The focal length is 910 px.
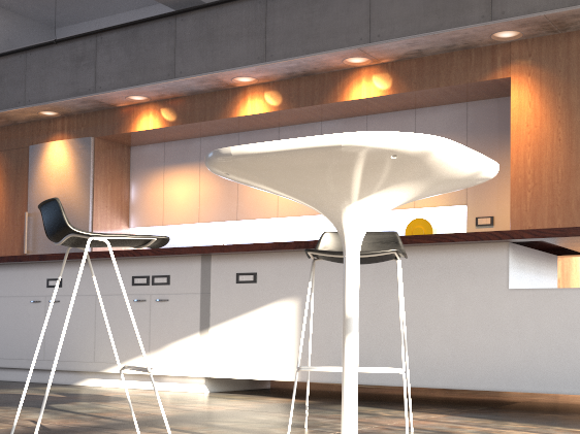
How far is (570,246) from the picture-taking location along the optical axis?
16.9ft

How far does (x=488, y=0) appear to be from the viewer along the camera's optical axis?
6938 millimetres

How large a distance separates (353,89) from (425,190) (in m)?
5.29

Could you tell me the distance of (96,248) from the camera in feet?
31.4

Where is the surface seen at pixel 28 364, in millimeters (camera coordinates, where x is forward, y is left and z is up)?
(6830, 1984, -1117)

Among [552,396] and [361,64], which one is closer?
[552,396]

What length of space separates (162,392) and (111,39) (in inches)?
168

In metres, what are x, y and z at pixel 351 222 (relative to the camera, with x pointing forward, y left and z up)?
(2.88, -0.19, -0.02)

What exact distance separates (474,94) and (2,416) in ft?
16.7

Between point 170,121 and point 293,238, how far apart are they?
1.68 metres

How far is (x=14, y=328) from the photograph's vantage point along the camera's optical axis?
6.95 m

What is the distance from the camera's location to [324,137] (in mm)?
2550

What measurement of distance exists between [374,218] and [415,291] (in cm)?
238

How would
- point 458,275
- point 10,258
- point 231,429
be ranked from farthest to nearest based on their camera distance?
point 10,258, point 458,275, point 231,429

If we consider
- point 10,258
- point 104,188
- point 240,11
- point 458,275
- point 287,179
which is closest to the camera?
point 287,179

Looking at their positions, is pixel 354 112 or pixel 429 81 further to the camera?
pixel 354 112

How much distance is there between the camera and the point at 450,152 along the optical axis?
2.61 metres

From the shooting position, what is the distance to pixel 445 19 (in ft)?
23.3

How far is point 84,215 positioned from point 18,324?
2.76m

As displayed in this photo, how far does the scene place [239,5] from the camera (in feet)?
26.9

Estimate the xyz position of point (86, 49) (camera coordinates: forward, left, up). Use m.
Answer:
(9.17, 2.02, 1.64)

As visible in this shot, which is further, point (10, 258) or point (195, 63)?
point (195, 63)

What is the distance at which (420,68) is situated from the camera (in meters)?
7.73
